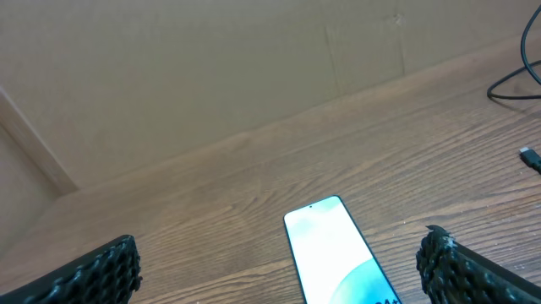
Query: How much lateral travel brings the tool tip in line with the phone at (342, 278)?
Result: right 0.065 m
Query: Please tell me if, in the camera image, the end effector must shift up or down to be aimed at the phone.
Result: down
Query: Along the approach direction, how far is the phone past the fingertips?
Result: 0.101 m
